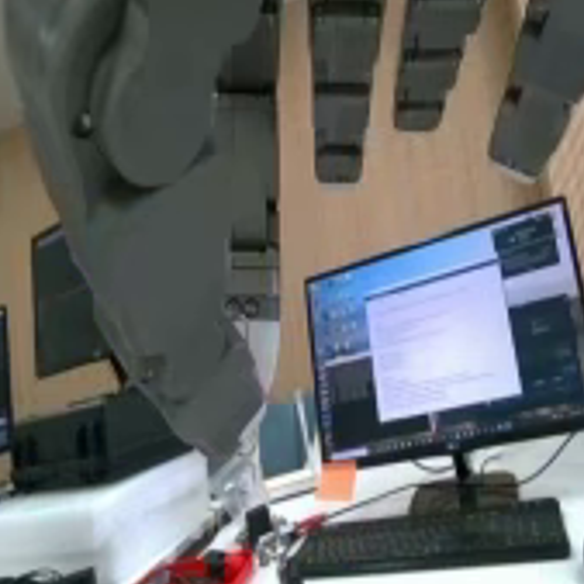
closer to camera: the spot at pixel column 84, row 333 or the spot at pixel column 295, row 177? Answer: The spot at pixel column 84, row 333
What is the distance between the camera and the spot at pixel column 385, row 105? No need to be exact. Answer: 2.7 meters
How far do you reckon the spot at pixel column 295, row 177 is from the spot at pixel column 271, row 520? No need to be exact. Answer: 2.1 meters
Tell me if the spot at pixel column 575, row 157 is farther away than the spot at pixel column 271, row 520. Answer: Yep
